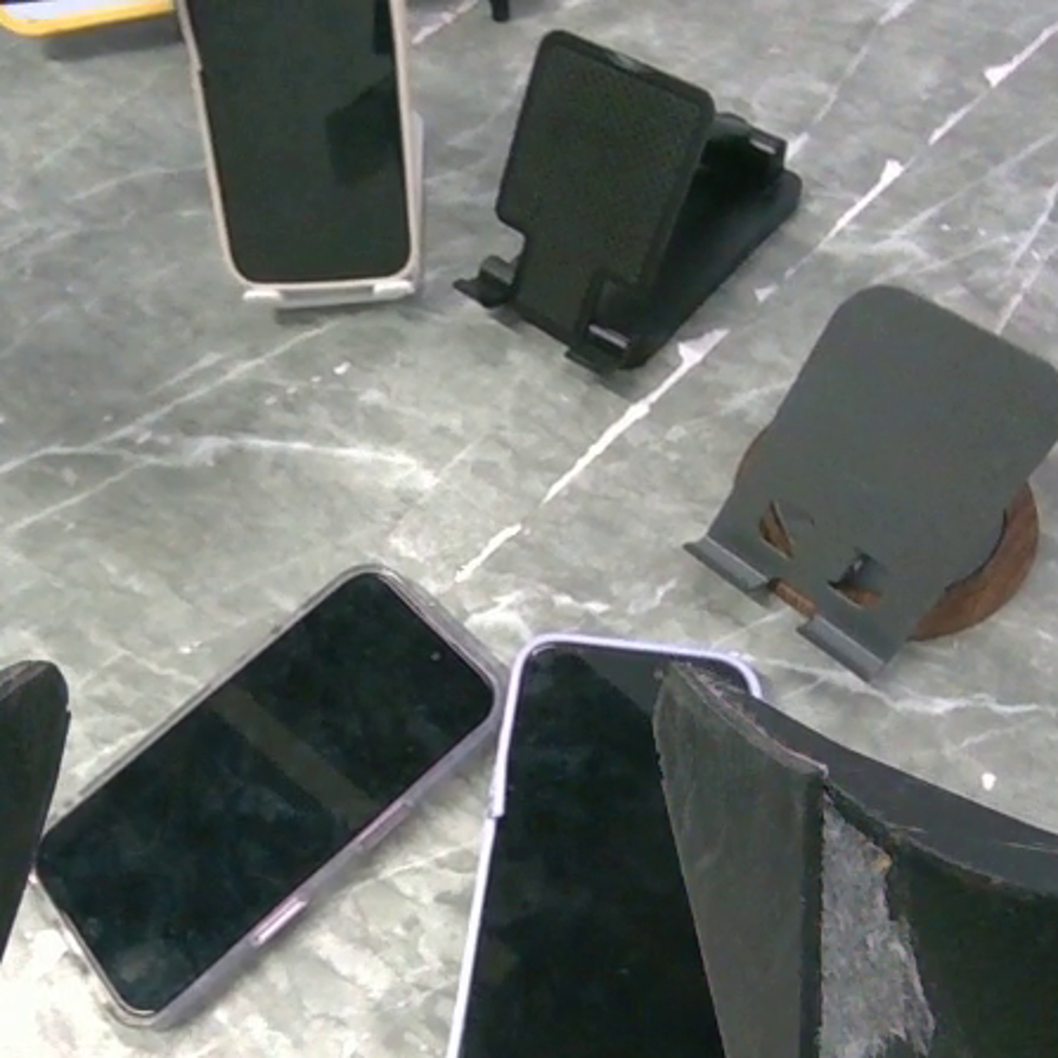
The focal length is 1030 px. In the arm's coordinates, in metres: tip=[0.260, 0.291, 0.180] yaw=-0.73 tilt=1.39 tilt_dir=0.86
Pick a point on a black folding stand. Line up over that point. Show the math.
Black folding stand: at (647, 190)
Spot straight below the gripper: (464, 923)
Offset right in the picture ≈ 0.073 m
Offset up in the picture ≈ 0.214 m
Picture right, in the arm's axes = (cos(yaw), sin(yaw)) = (cos(-0.73), sin(-0.73)) = (0.745, -0.667)
Picture up, in the arm's axes = (-sin(yaw), cos(yaw)) = (0.667, 0.745)
Move = offset right × picture right + offset up × picture up = 0.073 × (0.745, -0.667) + 0.214 × (0.667, 0.745) = (0.197, 0.111) m
Goal = tip + move = (0.260, 0.291) + (0.197, 0.111) = (0.457, 0.402) m
Distance to move = √(0.197² + 0.111²) = 0.226 m
Lined up before moving (within 0.02 m)? 0.226 ≥ 0.02, so no
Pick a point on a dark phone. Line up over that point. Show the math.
Dark phone: at (299, 57)
Spot straight below the gripper: (464, 923)
Offset right in the picture ≈ -0.039 m
Offset up in the picture ≈ 0.266 m
Picture right, in the arm's axes = (cos(yaw), sin(yaw)) = (cos(-0.73), sin(-0.73)) = (0.745, -0.667)
Picture up, in the arm's axes = (-sin(yaw), cos(yaw)) = (0.667, 0.745)
Move = offset right × picture right + offset up × picture up = -0.039 × (0.745, -0.667) + 0.266 × (0.667, 0.745) = (0.148, 0.224) m
Goal = tip + move = (0.260, 0.291) + (0.148, 0.224) = (0.408, 0.515) m
Distance to move = √(0.148² + 0.224²) = 0.268 m
Lined up before moving (within 0.02 m)? 0.268 ≥ 0.02, so no
